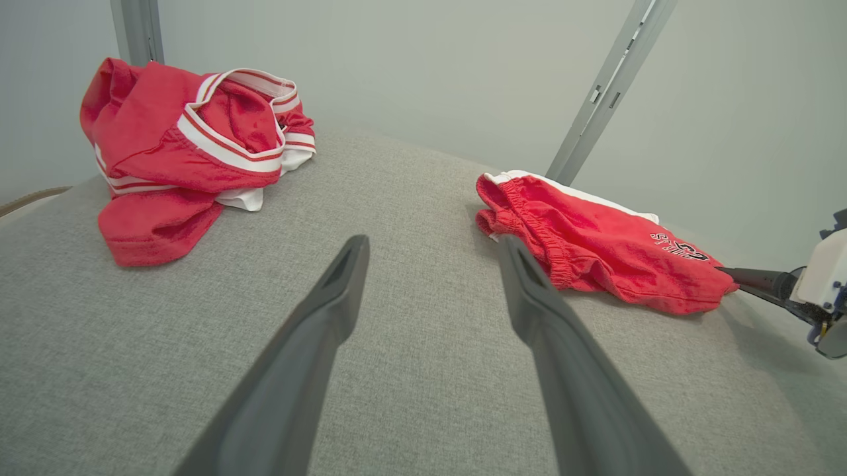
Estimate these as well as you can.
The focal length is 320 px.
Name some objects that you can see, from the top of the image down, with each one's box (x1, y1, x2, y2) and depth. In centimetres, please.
red jacket: [80, 59, 315, 266], 24.1 cm
red jacket: [476, 171, 737, 315], 29.9 cm

